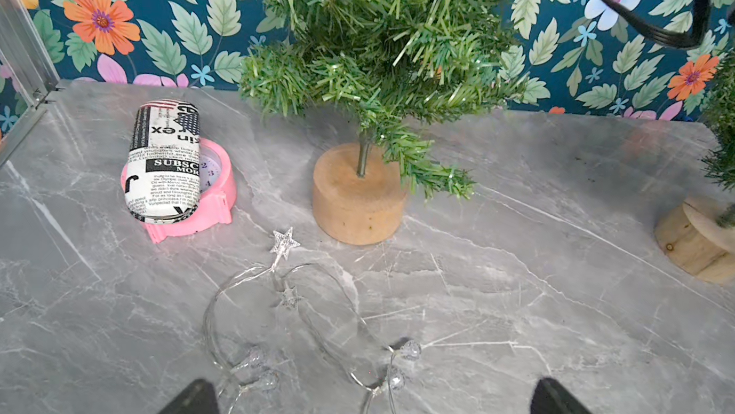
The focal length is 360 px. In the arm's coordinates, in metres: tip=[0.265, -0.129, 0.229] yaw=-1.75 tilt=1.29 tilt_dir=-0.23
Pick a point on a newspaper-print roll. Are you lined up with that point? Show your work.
Newspaper-print roll: pixel (161, 182)
Going straight down, the gripper lands: below the image
Error right in the image ≈ -0.173 m
Error up in the image ≈ 0.205 m
Image right, in the arm's axes = (cos(yaw), sin(yaw)) = (cos(-1.75), sin(-1.75)) = (-0.178, -0.984)
Image up, in the arm's axes = (-sin(yaw), cos(yaw)) = (0.984, -0.178)
Move = error right · image right + error up · image up = -0.173 · (-0.178, -0.984) + 0.205 · (0.984, -0.178) = (0.233, 0.134) m
Goal = tip + move = (0.265, -0.129) + (0.233, 0.134) = (0.498, 0.005) m
Length of the move = √(0.233² + 0.134²) = 0.269 m
Lined up (within 0.02 m)? 0.269 ≥ 0.02, so no
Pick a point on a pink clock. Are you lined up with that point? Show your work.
Pink clock: pixel (218, 187)
Going straight down, the gripper lands: below the image
Error right in the image ≈ -0.140 m
Error up in the image ≈ 0.238 m
Image right, in the arm's axes = (cos(yaw), sin(yaw)) = (cos(-1.75), sin(-1.75)) = (-0.178, -0.984)
Image up, in the arm's axes = (-sin(yaw), cos(yaw)) = (0.984, -0.178)
Move = error right · image right + error up · image up = -0.140 · (-0.178, -0.984) + 0.238 · (0.984, -0.178) = (0.259, 0.095) m
Goal = tip + move = (0.265, -0.129) + (0.259, 0.095) = (0.524, -0.034) m
Length of the move = √(0.259² + 0.095²) = 0.276 m
Lined up (within 0.02 m)? 0.276 ≥ 0.02, so no
